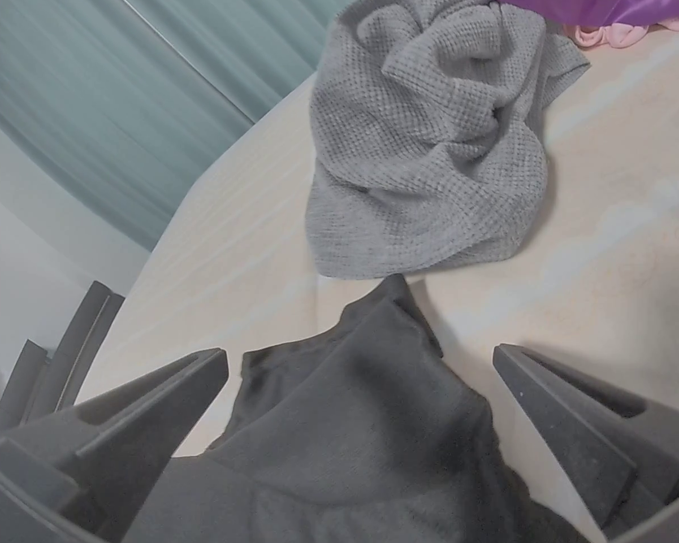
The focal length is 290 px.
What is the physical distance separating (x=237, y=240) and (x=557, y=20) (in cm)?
41.0

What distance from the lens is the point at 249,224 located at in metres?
0.389

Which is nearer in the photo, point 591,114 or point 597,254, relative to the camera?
point 597,254

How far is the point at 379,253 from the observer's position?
148 mm

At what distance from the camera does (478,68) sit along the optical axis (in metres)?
0.111

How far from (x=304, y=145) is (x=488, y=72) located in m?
0.347

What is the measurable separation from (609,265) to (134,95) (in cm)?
200.9

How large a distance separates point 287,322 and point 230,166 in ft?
2.522

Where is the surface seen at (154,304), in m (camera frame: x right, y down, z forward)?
(-0.375, 0.079, 0.548)

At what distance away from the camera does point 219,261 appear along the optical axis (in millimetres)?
392

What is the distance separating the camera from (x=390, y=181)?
0.399ft

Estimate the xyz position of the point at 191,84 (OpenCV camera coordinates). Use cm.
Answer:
(-80.3, -94.1, 123.7)

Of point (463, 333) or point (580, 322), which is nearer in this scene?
point (580, 322)

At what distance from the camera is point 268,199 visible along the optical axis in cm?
39.2

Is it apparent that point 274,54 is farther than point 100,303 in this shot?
No

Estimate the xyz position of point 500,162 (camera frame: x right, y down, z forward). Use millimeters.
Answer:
(70, -45, 109)

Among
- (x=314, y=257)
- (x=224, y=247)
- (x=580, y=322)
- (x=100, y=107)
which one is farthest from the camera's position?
(x=100, y=107)

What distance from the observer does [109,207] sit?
2.012 m

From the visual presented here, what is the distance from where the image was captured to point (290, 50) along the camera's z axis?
109.7 cm

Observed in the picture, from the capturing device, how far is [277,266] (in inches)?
10.49

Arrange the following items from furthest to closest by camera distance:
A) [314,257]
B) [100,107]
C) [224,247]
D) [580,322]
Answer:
[100,107] → [224,247] → [314,257] → [580,322]

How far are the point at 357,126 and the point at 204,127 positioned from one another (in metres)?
1.681

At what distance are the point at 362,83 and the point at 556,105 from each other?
0.128 m
